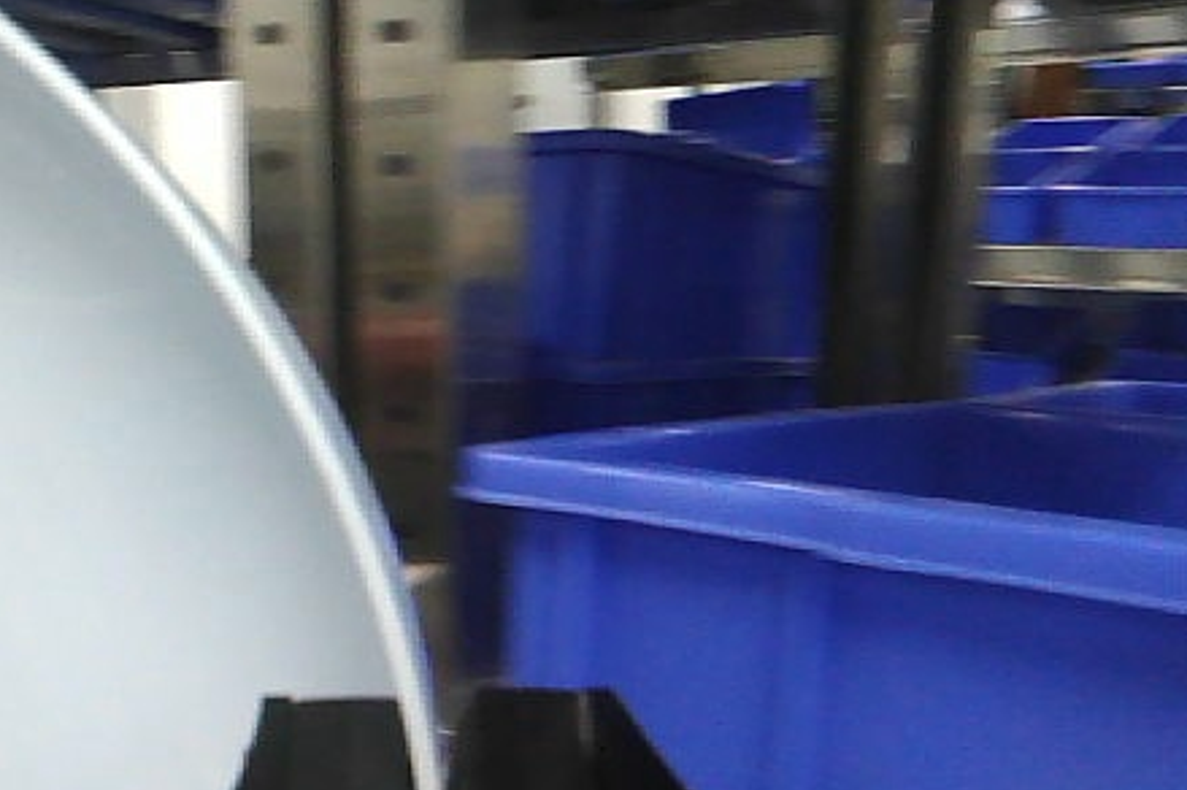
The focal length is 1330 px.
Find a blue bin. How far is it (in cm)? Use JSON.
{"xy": [677, 250], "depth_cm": 96.5}
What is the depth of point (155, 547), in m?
0.138
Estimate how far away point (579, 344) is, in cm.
91.3
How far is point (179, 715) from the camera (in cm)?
13.9
